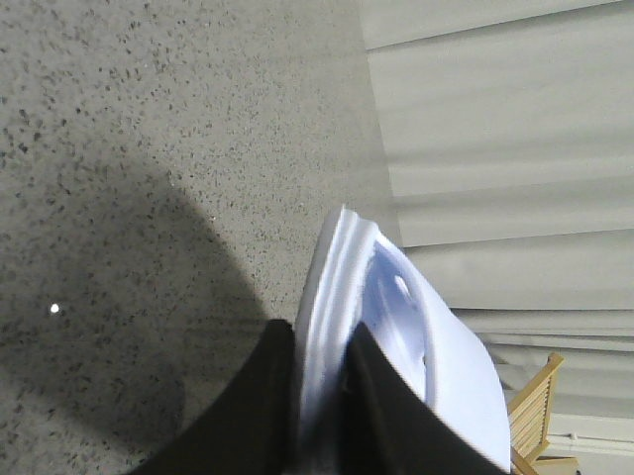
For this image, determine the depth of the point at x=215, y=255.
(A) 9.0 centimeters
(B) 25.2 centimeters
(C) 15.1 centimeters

B

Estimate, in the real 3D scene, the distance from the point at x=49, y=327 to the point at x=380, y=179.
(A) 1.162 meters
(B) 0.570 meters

B

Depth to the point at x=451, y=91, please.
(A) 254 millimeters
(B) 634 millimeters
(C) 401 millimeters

B

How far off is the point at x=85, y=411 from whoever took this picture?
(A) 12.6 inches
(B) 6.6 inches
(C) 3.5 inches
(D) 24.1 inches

B

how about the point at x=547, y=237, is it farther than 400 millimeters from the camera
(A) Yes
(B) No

A

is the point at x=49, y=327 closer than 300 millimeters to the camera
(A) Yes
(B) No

A

